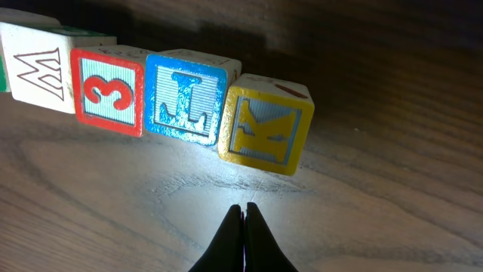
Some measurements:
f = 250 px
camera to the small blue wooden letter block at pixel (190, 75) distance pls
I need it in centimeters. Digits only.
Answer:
8.4
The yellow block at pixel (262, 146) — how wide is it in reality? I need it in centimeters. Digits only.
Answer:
3.0
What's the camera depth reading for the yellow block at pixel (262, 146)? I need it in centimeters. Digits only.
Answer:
8.8
